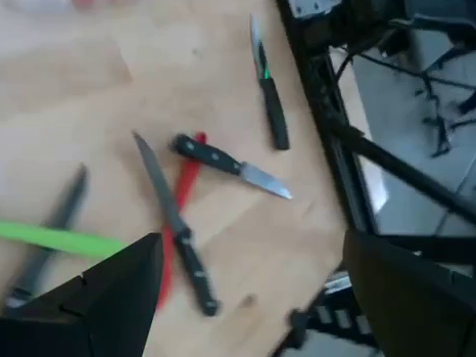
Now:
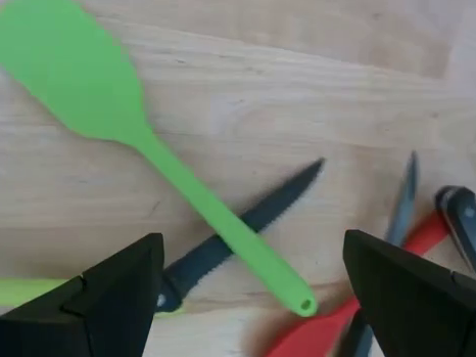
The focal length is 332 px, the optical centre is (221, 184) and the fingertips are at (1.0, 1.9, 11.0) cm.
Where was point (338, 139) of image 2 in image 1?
[88, 147]
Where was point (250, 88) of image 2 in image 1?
[4, 151]
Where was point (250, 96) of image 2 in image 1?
[7, 157]
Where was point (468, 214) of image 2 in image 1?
[190, 147]
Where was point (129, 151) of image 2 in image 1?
out of view
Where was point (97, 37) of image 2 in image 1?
out of view
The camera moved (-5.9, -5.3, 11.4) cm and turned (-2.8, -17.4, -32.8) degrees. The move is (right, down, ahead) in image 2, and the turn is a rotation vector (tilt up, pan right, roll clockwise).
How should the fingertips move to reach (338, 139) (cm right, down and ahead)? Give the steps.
Same point in image 1: (88, 147)
Lens distortion: small
Without the rotation = (88, 147) rotated by (2.8, 17.4, 32.8) degrees = (232, 98)
Parallax in x = 232 − 338 = -106 px
Pixels from centre = 232 − 221 = 11 px
Depth = (focal length × move right − pixels from centre × move ahead) ÷ parallax = (332 × (-5.9) − 11 × 11.4) ÷ (-106) = (-1958.8 − 125.4) ÷ (-106) = -2084.2 ÷ (-106) = 19.7 cm
Right of the camera = (x − centre x) × depth ÷ focal length = (338 − 221) × 19.7 ÷ 332 = 6.9 cm
Down from the camera = (y − centre y) × depth ÷ focal length = (139 − 184) × 19.7 ÷ 332 = -2.7 cm
From the fingertips = (right, down, depth) − fingertips = (6.9, -2.7, 19.7) − (1.0, 1.9, 11.0) = (5.9, -4.6, 8.7) cm
Between the fingers? no
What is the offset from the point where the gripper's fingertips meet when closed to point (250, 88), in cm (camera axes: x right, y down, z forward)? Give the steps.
Same point in image 1: (4, 151)
Lens distortion: small
Without the rotation = (4, 151) rotated by (2.8, 17.4, 32.8) degrees = (170, 66)
Parallax in x = 170 − 250 = -80 px
Pixels from centre = 170 − 221 = -51 px
Depth = (focal length × move right − pixels from centre × move ahead) ÷ parallax = (332 × (-5.9) − (-51) × 11.4) ÷ (-80) = (-1958.8 − (-581.4)) ÷ (-80) = -1377.4 ÷ (-80) = 17.2 cm
Right of the camera = (x − centre x) × depth ÷ focal length = (250 − 221) × 17.2 ÷ 332 = 1.5 cm
Down from the camera = (y − centre y) × depth ÷ focal length = (88 − 184) × 17.2 ÷ 332 = -5.0 cm
From the fingertips = (right, down, depth) − fingertips = (1.5, -5.0, 17.2) − (1.0, 1.9, 11.0) = (0.5, -6.9, 6.2) cm
Between the fingers? no
